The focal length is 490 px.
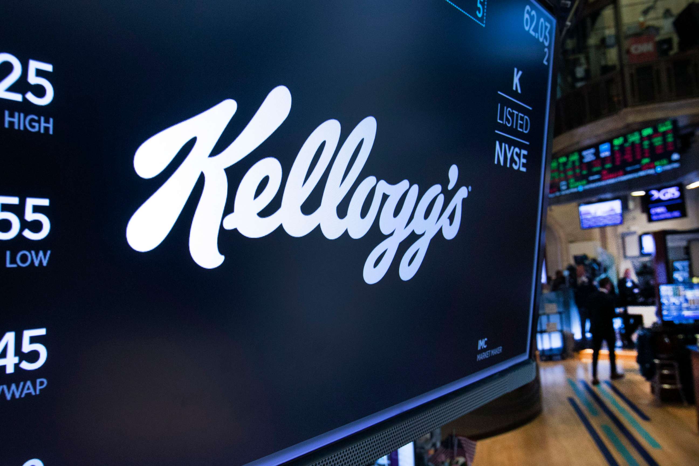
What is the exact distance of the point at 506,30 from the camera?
156cm

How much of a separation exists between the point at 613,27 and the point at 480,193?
11.8m

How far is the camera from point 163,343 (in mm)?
732

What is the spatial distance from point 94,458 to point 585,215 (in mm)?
9929

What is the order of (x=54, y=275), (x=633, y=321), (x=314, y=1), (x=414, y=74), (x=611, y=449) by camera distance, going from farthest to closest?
(x=633, y=321), (x=611, y=449), (x=414, y=74), (x=314, y=1), (x=54, y=275)

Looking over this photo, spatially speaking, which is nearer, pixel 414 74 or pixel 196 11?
pixel 196 11

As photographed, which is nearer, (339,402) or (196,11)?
(196,11)

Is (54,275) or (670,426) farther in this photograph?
(670,426)

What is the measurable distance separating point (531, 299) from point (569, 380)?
6.40 meters

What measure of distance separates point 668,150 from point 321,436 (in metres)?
7.54

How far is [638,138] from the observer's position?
7301 millimetres

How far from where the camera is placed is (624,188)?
807 centimetres

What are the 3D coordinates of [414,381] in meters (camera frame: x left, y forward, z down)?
(-0.17, 1.25, 0.38)

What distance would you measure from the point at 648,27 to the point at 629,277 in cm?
500

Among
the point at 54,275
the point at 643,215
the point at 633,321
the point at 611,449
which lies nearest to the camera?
the point at 54,275

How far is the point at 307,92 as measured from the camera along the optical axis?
37.6 inches

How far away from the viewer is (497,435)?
512 centimetres

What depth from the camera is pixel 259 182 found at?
2.88ft

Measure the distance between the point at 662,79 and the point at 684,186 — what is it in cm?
178

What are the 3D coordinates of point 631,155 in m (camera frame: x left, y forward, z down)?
(-4.21, 7.34, -1.16)

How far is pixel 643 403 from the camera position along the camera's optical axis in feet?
19.8

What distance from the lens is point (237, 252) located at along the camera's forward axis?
84cm

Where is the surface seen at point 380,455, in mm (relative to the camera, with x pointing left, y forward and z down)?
(-73, 1157, 524)
